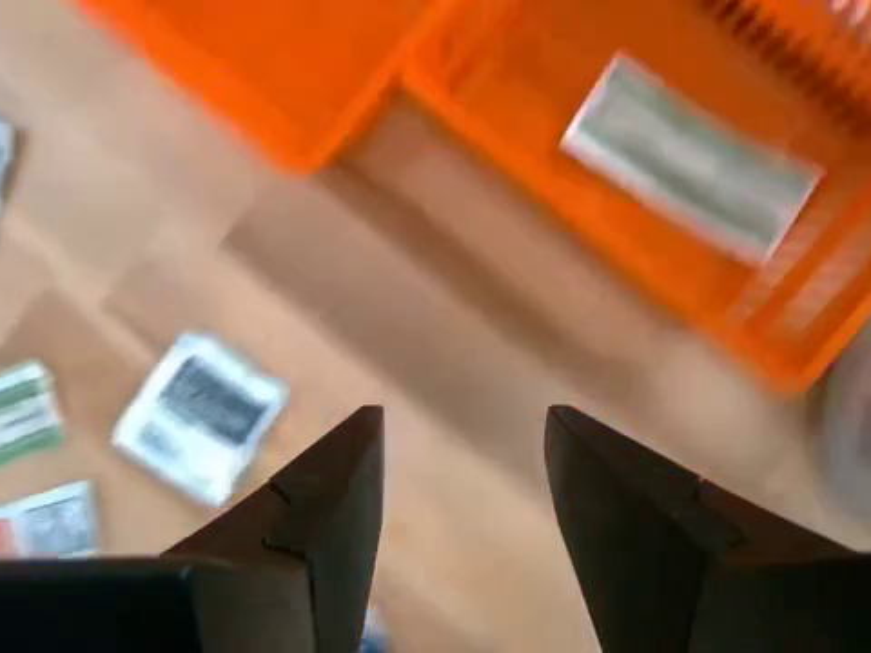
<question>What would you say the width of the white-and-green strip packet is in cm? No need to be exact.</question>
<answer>4 cm.</answer>
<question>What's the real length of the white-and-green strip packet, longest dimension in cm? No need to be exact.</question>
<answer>9 cm.</answer>
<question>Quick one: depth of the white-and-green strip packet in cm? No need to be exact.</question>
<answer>21 cm.</answer>
